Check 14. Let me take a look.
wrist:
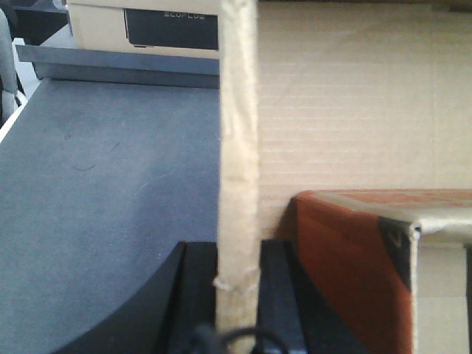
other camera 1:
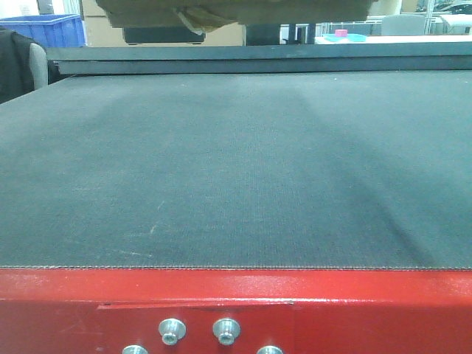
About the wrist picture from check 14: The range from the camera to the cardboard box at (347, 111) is 0.26 metres.
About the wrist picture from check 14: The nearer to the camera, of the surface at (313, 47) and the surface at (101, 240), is the surface at (313, 47).
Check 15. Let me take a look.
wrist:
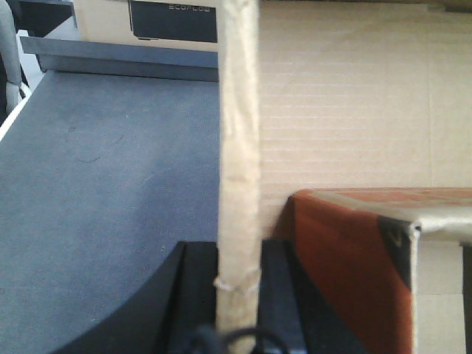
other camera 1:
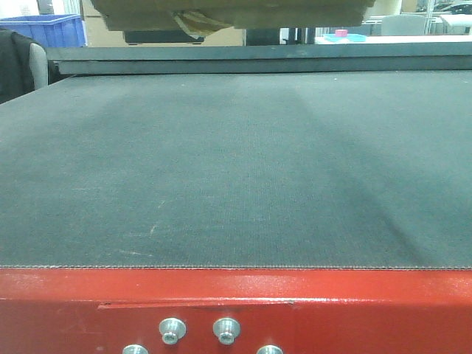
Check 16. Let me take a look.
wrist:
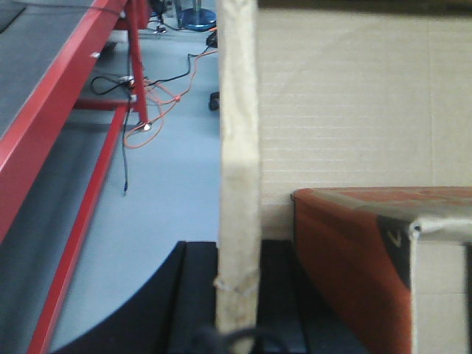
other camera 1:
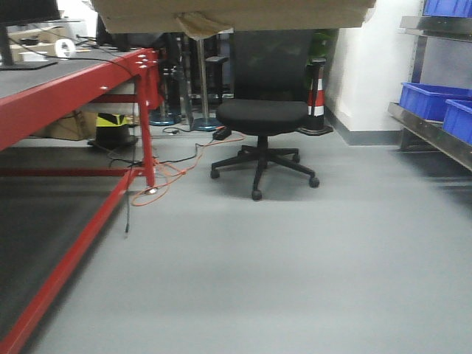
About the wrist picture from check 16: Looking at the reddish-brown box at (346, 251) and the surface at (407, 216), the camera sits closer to the surface at (407, 216).
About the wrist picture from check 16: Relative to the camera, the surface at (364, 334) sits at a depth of 0.14 metres.
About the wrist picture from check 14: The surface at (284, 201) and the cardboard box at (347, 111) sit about 0.08 metres from each other.
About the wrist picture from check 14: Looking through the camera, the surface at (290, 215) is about 0.24 metres away.
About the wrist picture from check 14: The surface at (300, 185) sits 0.25 metres from the camera.
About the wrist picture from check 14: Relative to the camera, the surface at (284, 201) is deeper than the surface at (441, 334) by 0.08 metres.
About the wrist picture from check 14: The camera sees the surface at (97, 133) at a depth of 0.73 metres.
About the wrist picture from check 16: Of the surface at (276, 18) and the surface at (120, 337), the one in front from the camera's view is the surface at (120, 337).
